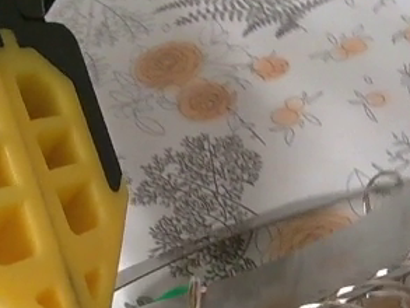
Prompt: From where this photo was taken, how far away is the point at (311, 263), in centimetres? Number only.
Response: 20

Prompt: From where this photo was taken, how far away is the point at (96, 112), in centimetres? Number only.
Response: 12

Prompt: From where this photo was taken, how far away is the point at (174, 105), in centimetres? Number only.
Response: 28

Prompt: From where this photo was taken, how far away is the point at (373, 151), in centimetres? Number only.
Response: 24

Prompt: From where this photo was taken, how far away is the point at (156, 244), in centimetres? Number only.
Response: 22

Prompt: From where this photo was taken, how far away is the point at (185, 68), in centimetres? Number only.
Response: 30

